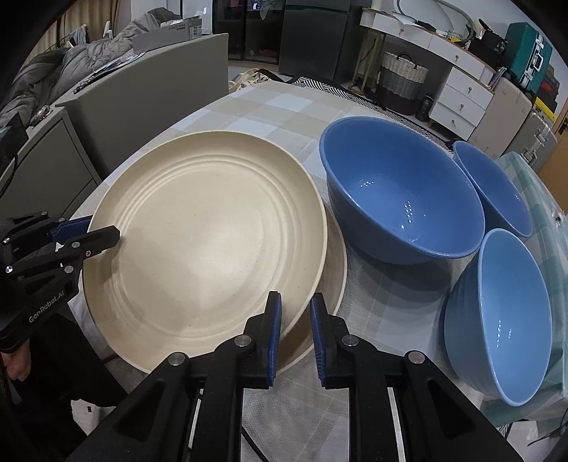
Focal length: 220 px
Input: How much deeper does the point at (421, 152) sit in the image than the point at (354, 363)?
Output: approximately 136 mm
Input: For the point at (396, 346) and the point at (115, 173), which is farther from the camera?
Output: the point at (115, 173)
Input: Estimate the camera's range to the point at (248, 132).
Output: approximately 299 mm
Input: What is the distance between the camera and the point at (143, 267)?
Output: approximately 148 mm
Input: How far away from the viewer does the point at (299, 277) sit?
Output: approximately 137 mm
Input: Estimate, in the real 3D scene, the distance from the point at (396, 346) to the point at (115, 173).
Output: approximately 425 mm
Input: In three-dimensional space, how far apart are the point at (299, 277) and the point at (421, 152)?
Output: approximately 202 mm
